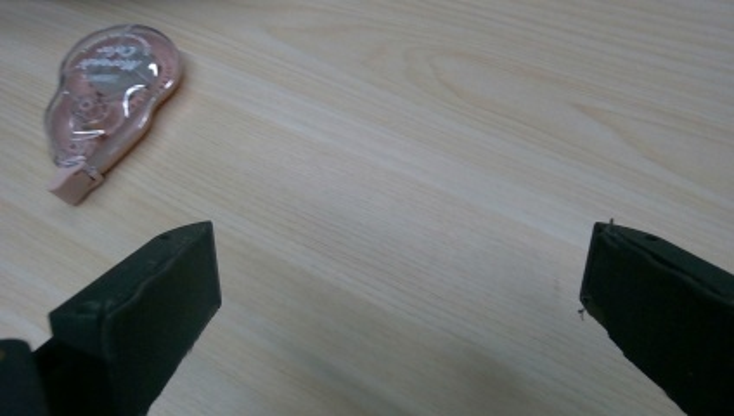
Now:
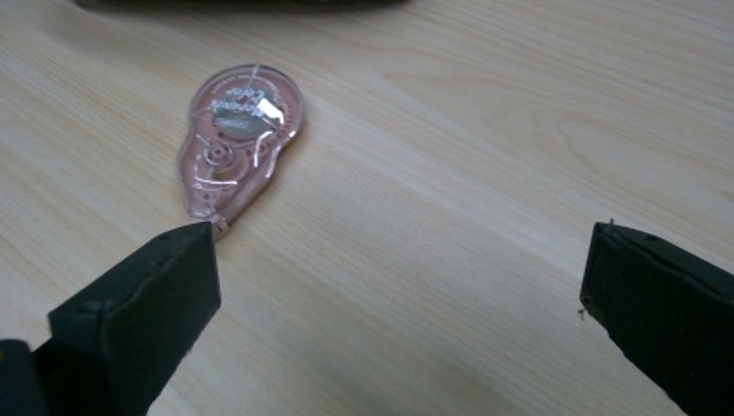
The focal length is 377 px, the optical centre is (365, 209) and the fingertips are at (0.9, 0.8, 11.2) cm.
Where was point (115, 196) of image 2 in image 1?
out of view
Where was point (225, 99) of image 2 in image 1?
[96, 57]
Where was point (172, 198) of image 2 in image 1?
[43, 155]
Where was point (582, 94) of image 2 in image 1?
[452, 31]
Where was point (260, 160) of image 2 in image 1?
[133, 111]
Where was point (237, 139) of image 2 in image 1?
[107, 93]
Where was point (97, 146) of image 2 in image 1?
out of view
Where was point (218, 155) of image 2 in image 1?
[87, 107]
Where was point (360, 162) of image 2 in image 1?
[238, 108]
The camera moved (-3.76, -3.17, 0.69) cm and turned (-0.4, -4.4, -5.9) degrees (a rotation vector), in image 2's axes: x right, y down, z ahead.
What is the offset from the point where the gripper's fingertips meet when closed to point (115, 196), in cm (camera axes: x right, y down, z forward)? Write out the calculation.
Match in image 1: out of view, so can't triangulate
Depth ~ 16.0 cm
Right of the camera = (x - centre x) * depth / focal length = (115 - 365) * 16.0 / 377 = -10.6 cm
Down from the camera = (y - centre y) * depth / focal length = (196 - 209) * 16.0 / 377 = -0.6 cm
Offset = (right, down, depth) - fingertips = (-10.6, -0.6, 16.0) - (0.9, 0.8, 11.2) = (-11.5, -1.4, 4.8) cm
Would the fingertips close on that exact spot? no
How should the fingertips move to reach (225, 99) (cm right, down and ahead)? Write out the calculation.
Match in image 1: (96, 57)
Lens distortion: small
With the camera's turn undone = (96, 57) rotated by (0.4, 4.4, 5.9) degrees = (153, 37)
Shift in x = 153 - 225 = -72 px
Pixels from centre = 153 - 365 = -212 px
Depth = (focal length * move right - pixels from centre * move ahead) / shift = (377 * (-3.76) - (-212) * 0.69) / (-72) = (-1417.52 - (-146.28)) / (-72) = -1271.24 / (-72) = 17.7 cm
Right of the camera = (x - centre x) * depth / focal length = (225 - 365) * 17.7 / 377 = -6.6 cm
Down from the camera = (y - centre y) * depth / focal length = (99 - 209) * 17.7 / 377 = -5.2 cm
Offset = (right, down, depth) - fingertips = (-6.6, -5.2, 17.7) - (0.9, 0.8, 11.2) = (-7.5, -6.0, 6.5) cm
Would the fingertips close on that exact spot? no
